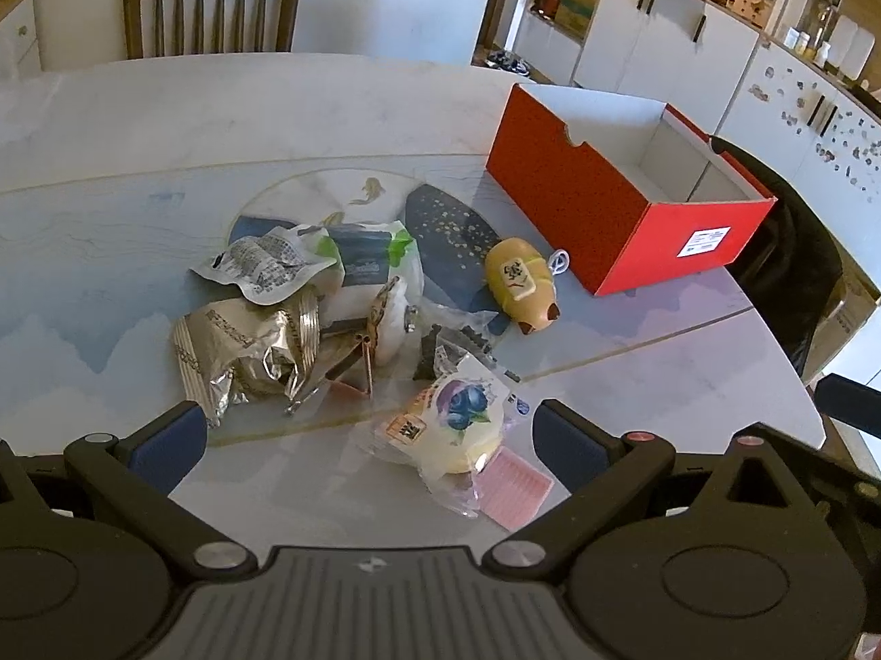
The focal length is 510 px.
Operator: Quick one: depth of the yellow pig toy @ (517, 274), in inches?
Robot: 14.4 in.
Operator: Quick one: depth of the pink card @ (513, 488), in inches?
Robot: 11.3 in.
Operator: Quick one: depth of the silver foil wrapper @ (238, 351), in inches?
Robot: 11.1 in.
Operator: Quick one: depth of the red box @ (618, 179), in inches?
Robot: 14.9 in.
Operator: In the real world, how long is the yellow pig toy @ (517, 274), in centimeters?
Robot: 7.4 cm.
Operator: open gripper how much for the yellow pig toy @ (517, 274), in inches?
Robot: 1.9 in.
